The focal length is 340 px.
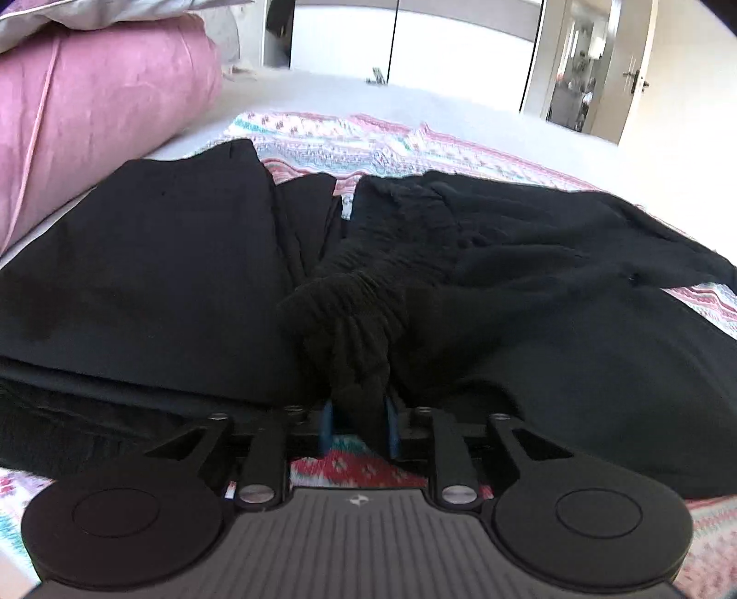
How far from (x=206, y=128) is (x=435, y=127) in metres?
0.495

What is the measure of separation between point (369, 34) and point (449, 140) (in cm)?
166.4

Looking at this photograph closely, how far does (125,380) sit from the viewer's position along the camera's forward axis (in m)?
0.154

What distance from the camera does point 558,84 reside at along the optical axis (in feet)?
8.653

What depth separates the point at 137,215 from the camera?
253 millimetres

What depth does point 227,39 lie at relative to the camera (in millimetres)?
1146

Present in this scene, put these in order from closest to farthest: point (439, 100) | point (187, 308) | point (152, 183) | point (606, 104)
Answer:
point (187, 308) → point (152, 183) → point (439, 100) → point (606, 104)

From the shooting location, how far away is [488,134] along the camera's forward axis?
72.3 centimetres

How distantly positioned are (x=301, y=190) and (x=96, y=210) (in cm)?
21.3

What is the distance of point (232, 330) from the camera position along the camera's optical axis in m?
0.189

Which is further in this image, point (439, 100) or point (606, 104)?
point (606, 104)

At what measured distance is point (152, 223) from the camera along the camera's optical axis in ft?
0.810

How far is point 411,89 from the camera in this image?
111.6cm

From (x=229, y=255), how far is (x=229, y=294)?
0.038m

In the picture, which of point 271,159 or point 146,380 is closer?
point 146,380

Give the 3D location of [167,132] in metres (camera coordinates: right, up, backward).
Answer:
(-0.319, 0.309, -0.452)

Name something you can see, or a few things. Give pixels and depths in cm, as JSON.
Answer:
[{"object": "pink pillow", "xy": [102, 125], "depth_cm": 30.2}]

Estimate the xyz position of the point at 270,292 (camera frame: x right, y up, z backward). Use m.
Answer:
(-0.055, 0.016, -0.209)
